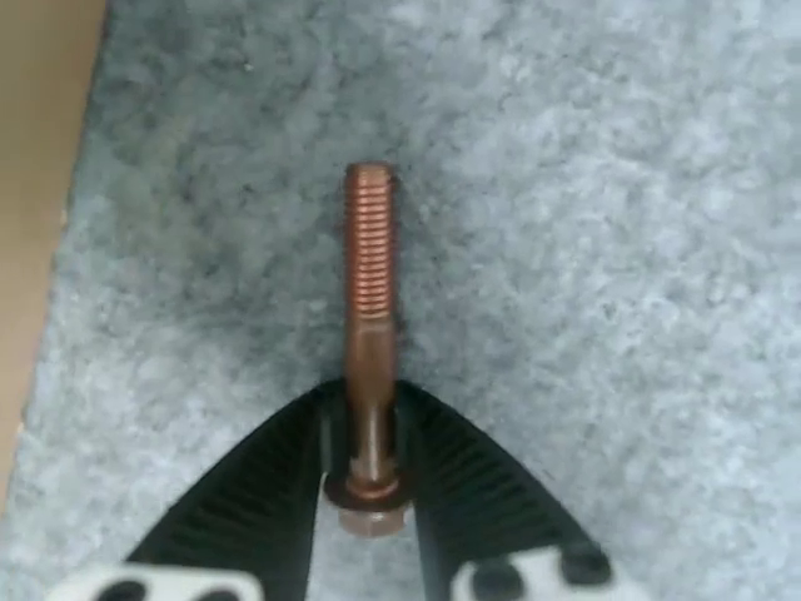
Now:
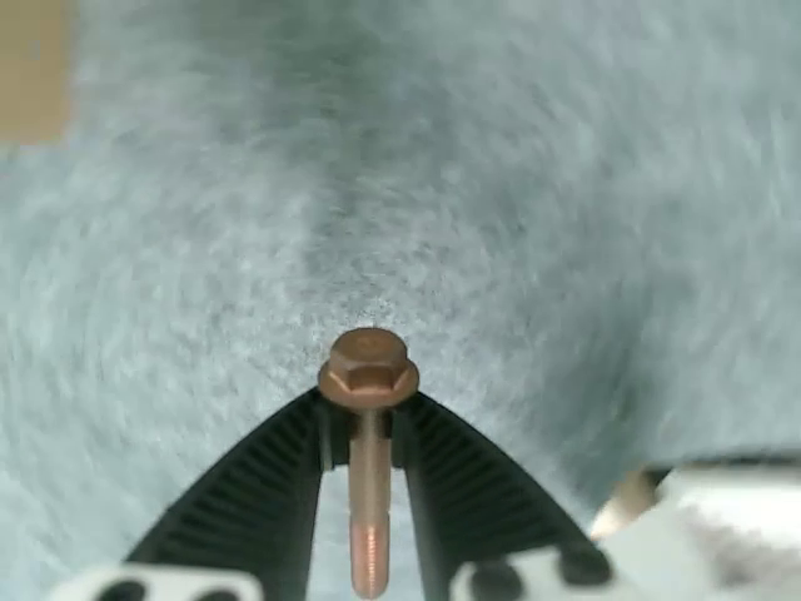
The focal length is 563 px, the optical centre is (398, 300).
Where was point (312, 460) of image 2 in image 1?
on the gripper
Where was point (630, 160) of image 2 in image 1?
out of view
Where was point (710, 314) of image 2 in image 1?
out of view
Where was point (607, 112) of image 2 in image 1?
out of view
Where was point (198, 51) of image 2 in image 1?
hidden
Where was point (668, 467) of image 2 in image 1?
out of view
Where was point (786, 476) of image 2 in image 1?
out of view
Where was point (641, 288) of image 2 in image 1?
out of view
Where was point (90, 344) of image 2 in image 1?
out of view
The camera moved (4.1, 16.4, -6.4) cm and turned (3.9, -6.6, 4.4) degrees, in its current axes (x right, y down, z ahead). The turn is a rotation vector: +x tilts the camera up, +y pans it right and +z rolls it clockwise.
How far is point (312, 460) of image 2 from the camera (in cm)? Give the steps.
Same point in image 1: it moves with the camera, so can't triangulate
Estimated depth: about 10.7 cm
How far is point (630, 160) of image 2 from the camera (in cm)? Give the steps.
Same point in image 1: out of view, so can't triangulate
Estimated depth: about 20.0 cm
